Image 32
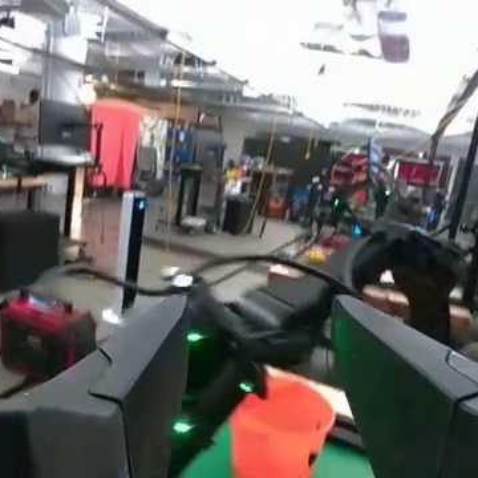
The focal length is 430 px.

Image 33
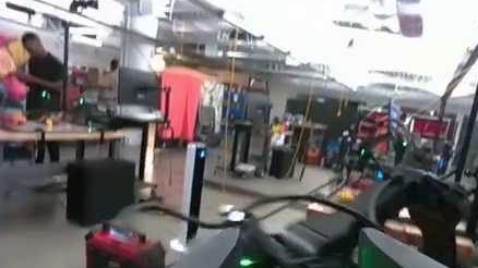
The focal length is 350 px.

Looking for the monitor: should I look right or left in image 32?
left
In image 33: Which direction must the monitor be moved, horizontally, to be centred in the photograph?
right
